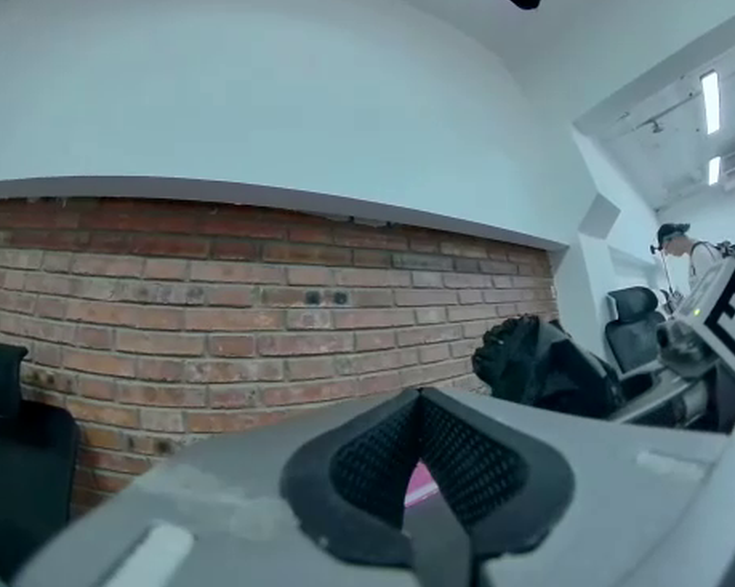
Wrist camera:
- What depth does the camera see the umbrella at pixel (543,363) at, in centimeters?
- 16.4 cm
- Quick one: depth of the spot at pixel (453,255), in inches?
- 30.4 in
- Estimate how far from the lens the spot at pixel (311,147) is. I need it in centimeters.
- 51.0 cm
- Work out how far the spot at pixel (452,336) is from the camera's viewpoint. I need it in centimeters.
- 72.4 cm
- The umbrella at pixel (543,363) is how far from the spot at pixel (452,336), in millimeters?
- 579 mm
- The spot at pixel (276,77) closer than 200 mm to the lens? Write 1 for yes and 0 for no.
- 0
